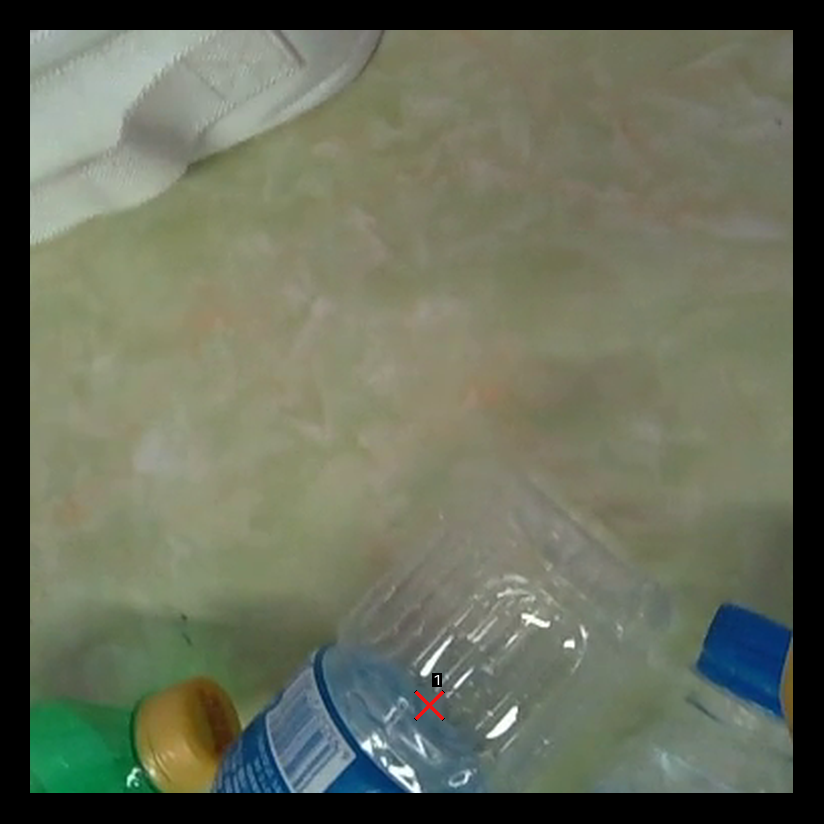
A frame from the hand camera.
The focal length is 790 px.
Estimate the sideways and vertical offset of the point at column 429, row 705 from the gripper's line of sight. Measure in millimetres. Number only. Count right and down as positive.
[11, 78]
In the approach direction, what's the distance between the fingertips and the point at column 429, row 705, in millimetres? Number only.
64
